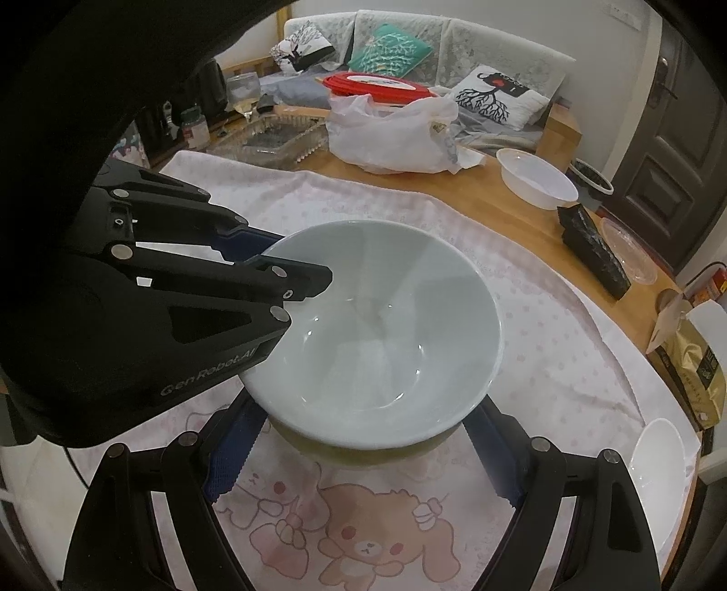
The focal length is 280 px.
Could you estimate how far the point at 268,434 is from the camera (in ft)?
0.55

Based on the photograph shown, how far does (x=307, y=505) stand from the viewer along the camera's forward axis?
0.462ft

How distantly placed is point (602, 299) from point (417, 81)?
148.3 cm

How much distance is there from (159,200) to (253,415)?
0.09m

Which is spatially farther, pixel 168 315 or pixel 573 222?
pixel 573 222

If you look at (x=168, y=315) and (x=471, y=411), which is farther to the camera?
(x=471, y=411)

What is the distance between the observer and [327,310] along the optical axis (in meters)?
0.16

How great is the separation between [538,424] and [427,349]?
0.411 ft

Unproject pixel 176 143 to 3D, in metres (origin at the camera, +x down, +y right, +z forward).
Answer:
(-0.344, -0.387, 0.408)

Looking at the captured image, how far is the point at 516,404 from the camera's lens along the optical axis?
0.591ft

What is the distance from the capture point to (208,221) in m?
0.11

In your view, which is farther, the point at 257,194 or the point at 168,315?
the point at 257,194

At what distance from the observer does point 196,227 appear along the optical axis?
107mm

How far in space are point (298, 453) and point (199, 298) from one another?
0.14 metres

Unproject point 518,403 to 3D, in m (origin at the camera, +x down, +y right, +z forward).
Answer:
(0.072, 0.118, 0.180)

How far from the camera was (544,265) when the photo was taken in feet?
0.79

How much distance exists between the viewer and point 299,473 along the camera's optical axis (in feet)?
0.51
